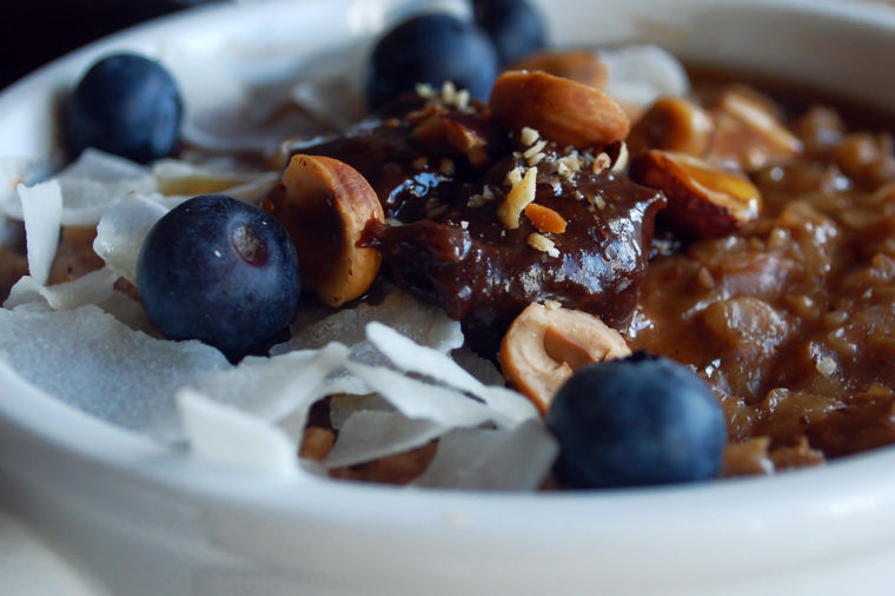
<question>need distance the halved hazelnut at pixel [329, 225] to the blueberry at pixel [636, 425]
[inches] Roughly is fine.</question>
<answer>2 inches</answer>
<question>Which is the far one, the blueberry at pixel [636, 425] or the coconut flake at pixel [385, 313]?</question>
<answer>the coconut flake</answer>
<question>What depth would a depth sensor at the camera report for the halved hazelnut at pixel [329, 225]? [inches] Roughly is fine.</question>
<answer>7 inches</answer>
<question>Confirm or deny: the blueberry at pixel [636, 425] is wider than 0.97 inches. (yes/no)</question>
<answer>no</answer>
